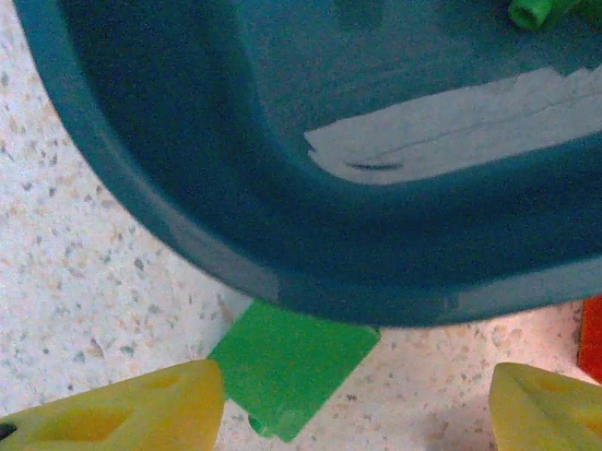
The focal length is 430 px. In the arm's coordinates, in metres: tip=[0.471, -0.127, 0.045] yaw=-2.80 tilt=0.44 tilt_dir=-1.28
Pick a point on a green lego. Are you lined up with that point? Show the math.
Green lego: at (282, 359)
Where the gripper would land: (354, 359)
Error right in the image ≈ -0.019 m
Error up in the image ≈ 0.000 m
Image right, in the arm's axes = (cos(yaw), sin(yaw)) = (cos(-2.80), sin(-2.80)) = (-0.942, -0.335)
Image up, in the arm's axes = (-sin(yaw), cos(yaw)) = (0.335, -0.942)
Move = error right × image right + error up × image up = -0.019 × (-0.942, -0.335) + 0.000 × (0.335, -0.942) = (0.018, 0.006) m
Target = tip + move = (0.471, -0.127) + (0.018, 0.006) = (0.489, -0.121) m
Distance to move = √(0.018² + 0.006²) = 0.019 m
Lined up (within 0.02 m)? 0.019 < 0.02, so yes
